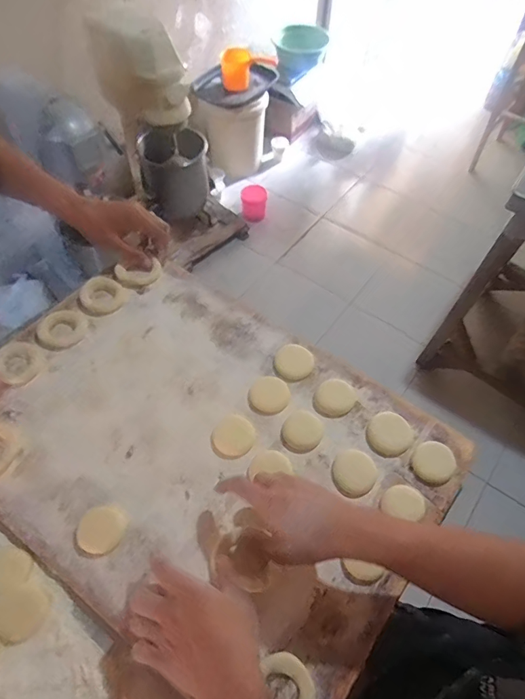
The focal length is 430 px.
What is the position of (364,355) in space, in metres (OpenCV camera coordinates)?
(0.461, 0.036, 1.929)

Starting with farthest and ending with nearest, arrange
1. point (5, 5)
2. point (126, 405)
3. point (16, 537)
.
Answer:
point (5, 5)
point (126, 405)
point (16, 537)

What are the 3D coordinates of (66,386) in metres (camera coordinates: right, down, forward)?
(-0.262, 0.053, 0.575)

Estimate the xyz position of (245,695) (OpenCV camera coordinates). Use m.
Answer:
(-0.012, 0.256, 0.290)

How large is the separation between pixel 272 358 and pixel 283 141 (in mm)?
2128

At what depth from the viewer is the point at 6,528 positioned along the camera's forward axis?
0.473 meters

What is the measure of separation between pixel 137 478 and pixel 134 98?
1.409 m

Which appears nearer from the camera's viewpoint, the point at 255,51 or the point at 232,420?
the point at 232,420

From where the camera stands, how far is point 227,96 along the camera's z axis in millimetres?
2150

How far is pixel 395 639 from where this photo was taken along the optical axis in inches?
21.78

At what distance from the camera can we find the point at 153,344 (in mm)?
614

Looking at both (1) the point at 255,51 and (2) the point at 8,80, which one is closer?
(2) the point at 8,80

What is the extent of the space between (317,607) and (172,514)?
0.190 metres

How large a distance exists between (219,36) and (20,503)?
2286mm

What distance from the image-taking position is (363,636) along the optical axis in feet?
1.357

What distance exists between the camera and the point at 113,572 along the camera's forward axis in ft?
1.451

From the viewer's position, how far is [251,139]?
2224 mm

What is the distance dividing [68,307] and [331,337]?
1.440 metres

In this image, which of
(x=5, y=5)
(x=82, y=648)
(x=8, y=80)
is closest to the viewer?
(x=82, y=648)

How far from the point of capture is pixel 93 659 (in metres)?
0.404

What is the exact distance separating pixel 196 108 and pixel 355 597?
2.255m

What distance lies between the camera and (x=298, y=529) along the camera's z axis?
0.370 meters

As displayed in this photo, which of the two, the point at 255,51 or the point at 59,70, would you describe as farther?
the point at 255,51
